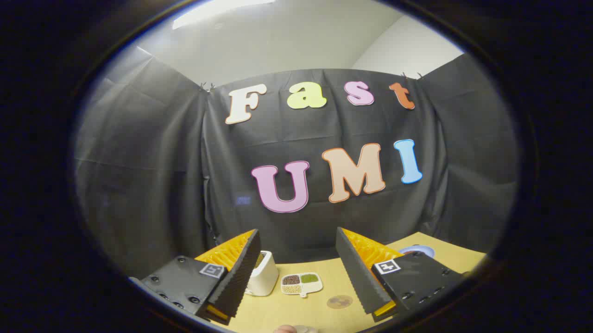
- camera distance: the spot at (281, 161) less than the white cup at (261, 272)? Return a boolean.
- false
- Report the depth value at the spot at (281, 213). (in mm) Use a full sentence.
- The camera is separated from the spot at (281, 213) by 746 mm.
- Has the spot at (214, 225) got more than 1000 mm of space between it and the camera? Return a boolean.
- false
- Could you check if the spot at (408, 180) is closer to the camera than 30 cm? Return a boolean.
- false
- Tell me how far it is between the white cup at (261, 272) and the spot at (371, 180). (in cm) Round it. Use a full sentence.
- The spot at (371, 180) lies at a distance from the white cup at (261, 272) of about 72 cm.
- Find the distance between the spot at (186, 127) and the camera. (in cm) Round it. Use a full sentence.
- Along the camera's viewing axis, the spot at (186, 127) is 61 cm out.
